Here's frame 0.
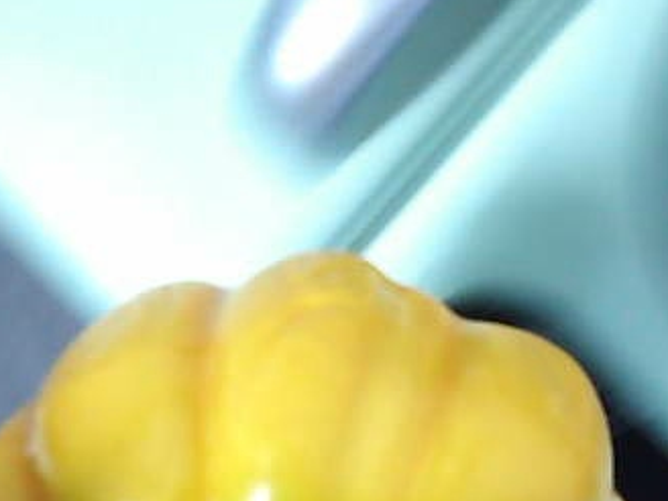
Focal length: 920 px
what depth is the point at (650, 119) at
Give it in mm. 217
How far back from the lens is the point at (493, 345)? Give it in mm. 95
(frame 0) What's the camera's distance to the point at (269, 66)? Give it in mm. 158
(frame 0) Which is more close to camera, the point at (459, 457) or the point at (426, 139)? point at (459, 457)
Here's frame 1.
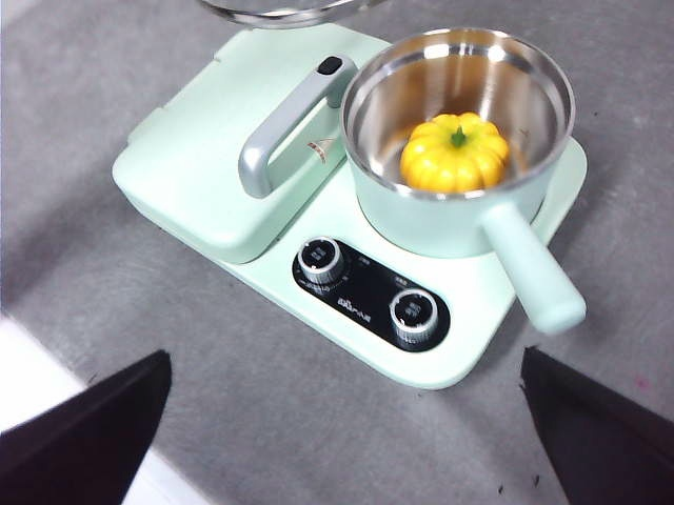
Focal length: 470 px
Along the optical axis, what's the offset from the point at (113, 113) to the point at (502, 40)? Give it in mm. -245
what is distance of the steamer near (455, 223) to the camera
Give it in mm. 320
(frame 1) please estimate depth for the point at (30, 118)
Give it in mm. 600
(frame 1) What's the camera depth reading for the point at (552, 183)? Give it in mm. 385
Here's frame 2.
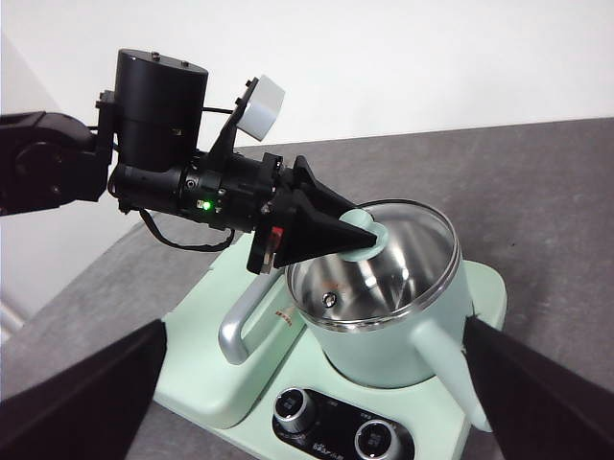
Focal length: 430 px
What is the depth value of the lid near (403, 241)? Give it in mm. 375
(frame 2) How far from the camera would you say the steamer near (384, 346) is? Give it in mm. 344
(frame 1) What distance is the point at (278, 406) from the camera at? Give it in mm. 386
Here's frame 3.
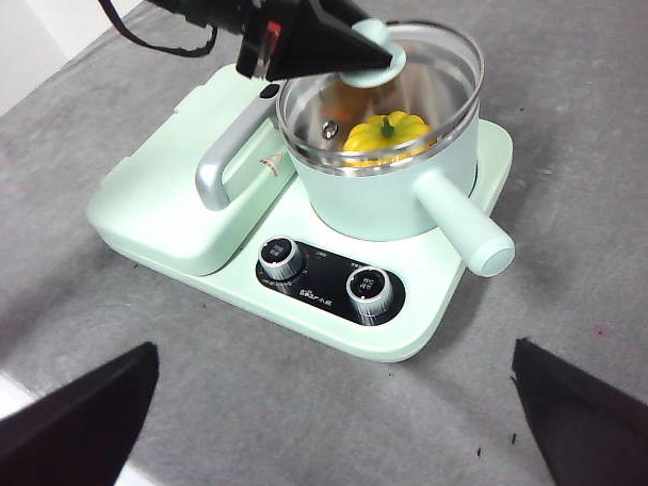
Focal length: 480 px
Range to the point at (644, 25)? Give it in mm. 563
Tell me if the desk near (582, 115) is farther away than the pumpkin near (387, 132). yes
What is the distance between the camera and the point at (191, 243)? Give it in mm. 409
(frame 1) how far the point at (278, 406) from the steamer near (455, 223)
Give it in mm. 205
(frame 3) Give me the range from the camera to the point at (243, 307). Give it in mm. 416
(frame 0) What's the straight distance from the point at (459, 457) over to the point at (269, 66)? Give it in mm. 94
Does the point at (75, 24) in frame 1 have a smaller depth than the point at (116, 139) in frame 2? no
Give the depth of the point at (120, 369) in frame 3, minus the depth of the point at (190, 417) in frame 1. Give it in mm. -286
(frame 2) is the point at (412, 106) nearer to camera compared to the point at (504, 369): no
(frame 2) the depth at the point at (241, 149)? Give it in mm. 1093
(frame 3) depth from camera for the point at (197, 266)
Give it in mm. 412
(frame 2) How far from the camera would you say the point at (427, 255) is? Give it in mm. 359
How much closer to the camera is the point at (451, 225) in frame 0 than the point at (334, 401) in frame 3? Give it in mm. 161
